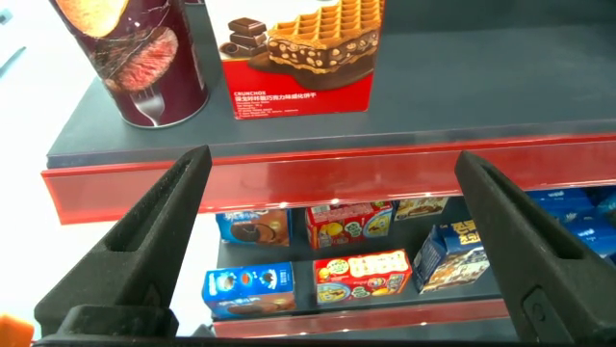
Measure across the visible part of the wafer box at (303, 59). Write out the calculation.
Physical size ≈ 9.3 cm
Opposite edges: (222, 59), (374, 59)
Apparent size = 374 − 222 = 152 px
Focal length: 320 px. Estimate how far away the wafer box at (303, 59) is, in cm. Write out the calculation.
Distance from the camera = focal length × physical size ÷ apparent size = 320 × 9.3 ÷ 152 = 19.6 cm
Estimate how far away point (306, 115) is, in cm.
22.4
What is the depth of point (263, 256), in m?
0.571
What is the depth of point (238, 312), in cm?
48.8
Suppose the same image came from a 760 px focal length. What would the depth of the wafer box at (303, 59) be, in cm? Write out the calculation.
Distance from the camera = focal length × physical size ÷ apparent size = 760 × 9.3 ÷ 152 = 46.5 cm
